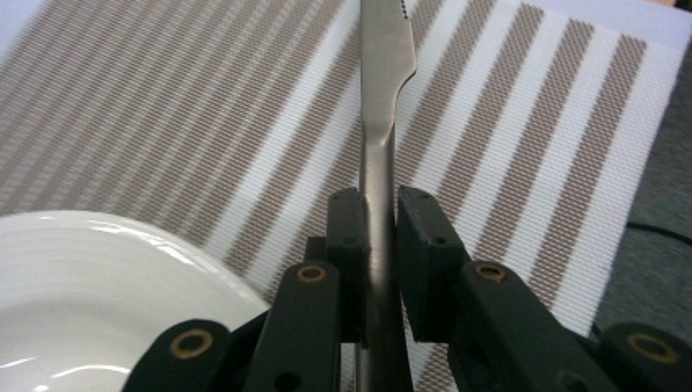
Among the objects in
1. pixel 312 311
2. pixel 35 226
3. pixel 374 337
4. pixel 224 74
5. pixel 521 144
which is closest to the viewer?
pixel 312 311

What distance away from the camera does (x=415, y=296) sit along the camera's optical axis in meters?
0.078

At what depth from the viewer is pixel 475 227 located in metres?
0.143

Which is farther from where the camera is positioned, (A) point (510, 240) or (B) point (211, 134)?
(B) point (211, 134)

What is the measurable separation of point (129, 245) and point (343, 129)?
3.71 inches

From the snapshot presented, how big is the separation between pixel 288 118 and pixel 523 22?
0.118m

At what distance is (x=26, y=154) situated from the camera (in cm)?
17.2

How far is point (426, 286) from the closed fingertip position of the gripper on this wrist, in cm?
4.1

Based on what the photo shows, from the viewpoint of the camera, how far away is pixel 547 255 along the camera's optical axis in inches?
5.43

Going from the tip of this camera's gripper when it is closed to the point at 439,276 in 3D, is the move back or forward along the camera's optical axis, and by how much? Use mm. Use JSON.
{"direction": "back", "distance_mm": 39}

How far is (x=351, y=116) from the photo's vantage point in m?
0.160

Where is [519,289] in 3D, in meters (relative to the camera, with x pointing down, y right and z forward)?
(0.017, 0.032, 0.065)

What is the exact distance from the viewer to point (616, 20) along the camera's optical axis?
0.160m

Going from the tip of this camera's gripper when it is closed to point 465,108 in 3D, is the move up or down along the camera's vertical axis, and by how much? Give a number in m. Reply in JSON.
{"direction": "up", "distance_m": 0.045}

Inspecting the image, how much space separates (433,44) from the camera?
165 millimetres

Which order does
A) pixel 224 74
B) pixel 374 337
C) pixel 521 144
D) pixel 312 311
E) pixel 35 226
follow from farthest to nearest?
pixel 224 74 → pixel 521 144 → pixel 35 226 → pixel 374 337 → pixel 312 311

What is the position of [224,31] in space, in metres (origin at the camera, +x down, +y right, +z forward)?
(-0.083, -0.061, 0.178)

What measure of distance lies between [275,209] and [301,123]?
41 millimetres

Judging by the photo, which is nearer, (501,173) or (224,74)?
(501,173)

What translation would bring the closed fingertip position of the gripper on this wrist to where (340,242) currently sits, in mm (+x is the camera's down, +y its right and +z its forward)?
(4, -10, -34)

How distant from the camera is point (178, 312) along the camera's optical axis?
4.53 inches

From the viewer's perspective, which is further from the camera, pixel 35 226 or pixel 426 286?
pixel 35 226

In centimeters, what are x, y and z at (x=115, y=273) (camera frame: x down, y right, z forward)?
(2.7, -7.8, 12.0)

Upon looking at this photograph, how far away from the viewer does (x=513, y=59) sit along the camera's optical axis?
0.525ft

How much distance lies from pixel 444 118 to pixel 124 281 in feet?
0.456

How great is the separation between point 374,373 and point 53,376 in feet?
0.435

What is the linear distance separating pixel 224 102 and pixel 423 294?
136 mm
